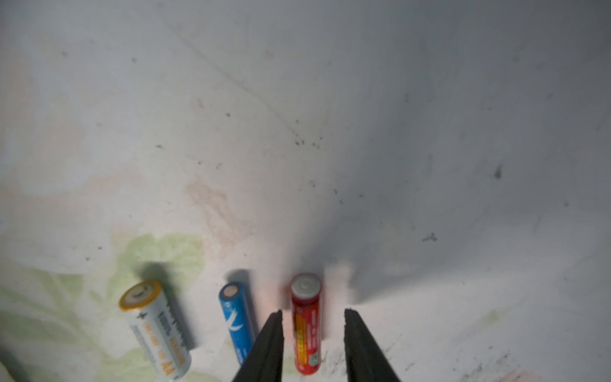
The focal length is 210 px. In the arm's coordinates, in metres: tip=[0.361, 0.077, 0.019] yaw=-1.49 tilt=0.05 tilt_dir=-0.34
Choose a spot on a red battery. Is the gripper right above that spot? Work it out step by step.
Red battery: pixel (305, 324)
Spot straight below the gripper: (308, 318)
Error right in the picture ≈ -0.001 m
Error up in the picture ≈ 0.003 m
Picture right, in the arm's axes = (cos(yaw), sin(yaw)) = (cos(-1.49), sin(-1.49)) = (0.081, -0.997)
Picture up, in the arm's axes = (-sin(yaw), cos(yaw)) = (0.997, 0.081)
Move = error right × picture right + error up × picture up = -0.001 × (0.081, -0.997) + 0.003 × (0.997, 0.081) = (0.003, 0.001) m
Target = tip + move = (0.361, 0.077) + (0.003, 0.001) = (0.364, 0.078) m
Length of the move = √(0.003² + 0.001²) = 0.003 m
Lined up (within 0.02 m)? 0.003 < 0.02, so yes
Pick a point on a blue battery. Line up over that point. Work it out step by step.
Blue battery: pixel (235, 317)
Spot straight below the gripper: (308, 318)
Error right in the picture ≈ -0.031 m
Error up in the picture ≈ 0.003 m
Picture right, in the arm's axes = (cos(yaw), sin(yaw)) = (cos(-1.49), sin(-1.49)) = (0.081, -0.997)
Picture up, in the arm's axes = (-sin(yaw), cos(yaw)) = (0.997, 0.081)
Move = error right × picture right + error up × picture up = -0.031 × (0.081, -0.997) + 0.003 × (0.997, 0.081) = (0.000, 0.031) m
Target = tip + move = (0.361, 0.077) + (0.000, 0.031) = (0.361, 0.108) m
Length of the move = √(0.000² + 0.031²) = 0.031 m
Lined up to begin with (within 0.02 m)? 0.031 ≥ 0.02, so no
